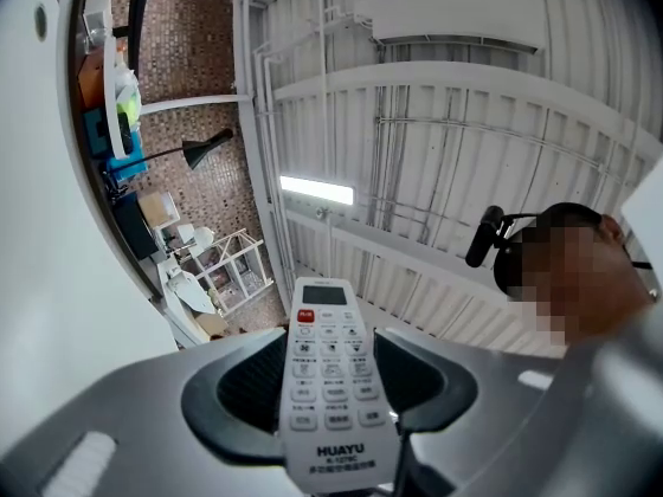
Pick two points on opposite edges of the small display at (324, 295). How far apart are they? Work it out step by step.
Real size ≈ 3.0 cm
Endpoints: (303, 295), (345, 295)
Size in the image = 345 − 303 = 42 px
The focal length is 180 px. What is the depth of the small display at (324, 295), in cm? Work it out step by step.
Depth = focal length × real size ÷ size in the image = 180 × 3.0 ÷ 42 = 12.9 cm
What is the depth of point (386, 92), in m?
1.553
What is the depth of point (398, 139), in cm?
175.0
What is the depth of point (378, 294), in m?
3.046
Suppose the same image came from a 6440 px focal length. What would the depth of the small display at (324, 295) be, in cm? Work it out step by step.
Depth = focal length × real size ÷ size in the image = 6440 × 3.0 ÷ 42 = 460.0 cm
